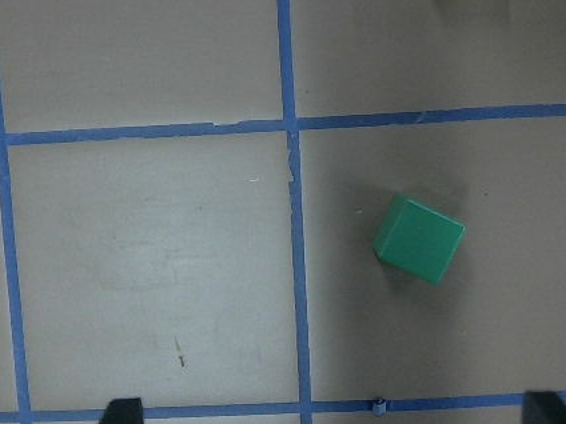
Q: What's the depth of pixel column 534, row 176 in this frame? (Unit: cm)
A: 49.7 cm
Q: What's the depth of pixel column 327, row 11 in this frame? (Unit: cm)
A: 48.3 cm
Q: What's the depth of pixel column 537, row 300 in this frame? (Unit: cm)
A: 51.1 cm
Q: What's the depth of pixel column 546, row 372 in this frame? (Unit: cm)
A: 51.9 cm
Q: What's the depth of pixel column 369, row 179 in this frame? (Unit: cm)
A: 50.1 cm
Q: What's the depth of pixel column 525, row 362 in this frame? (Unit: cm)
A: 51.9 cm
